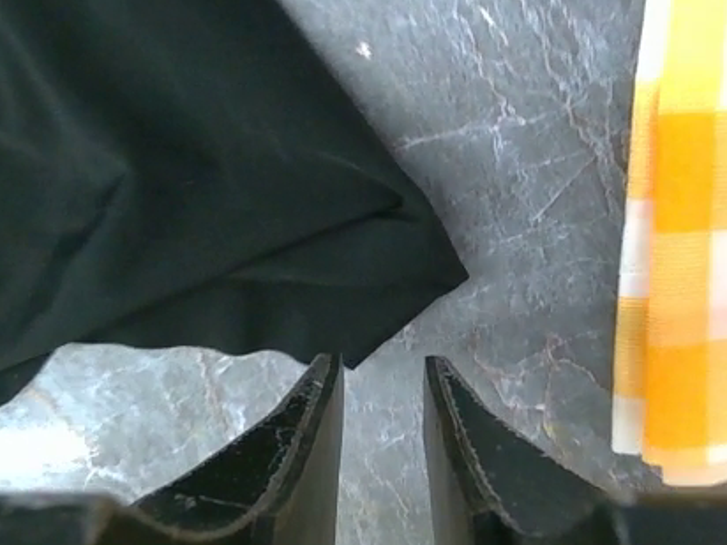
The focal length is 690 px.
> gripper axis vs the underwear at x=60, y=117: inside 4 centimetres? Write 1 for yes and 0 for no.
0
> Still short of the underwear after the jaws advance 9 centimetres straight ahead? Write 1 for yes and 0 for no.
0
